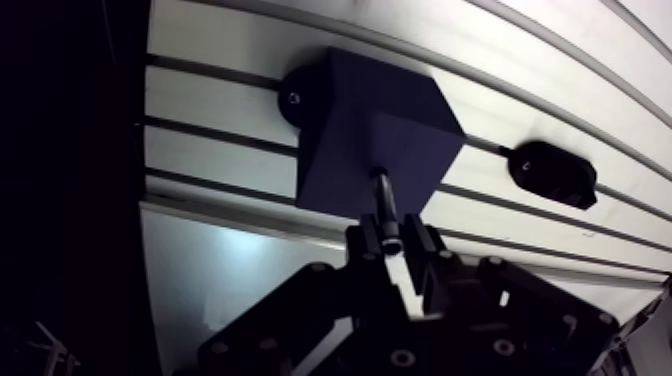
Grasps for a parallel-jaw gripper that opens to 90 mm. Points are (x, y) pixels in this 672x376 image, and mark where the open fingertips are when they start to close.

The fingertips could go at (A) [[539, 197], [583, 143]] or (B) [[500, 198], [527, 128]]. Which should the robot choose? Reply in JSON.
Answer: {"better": "A", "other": "slips"}

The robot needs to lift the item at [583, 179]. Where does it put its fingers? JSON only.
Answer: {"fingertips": [[544, 202], [579, 137]]}

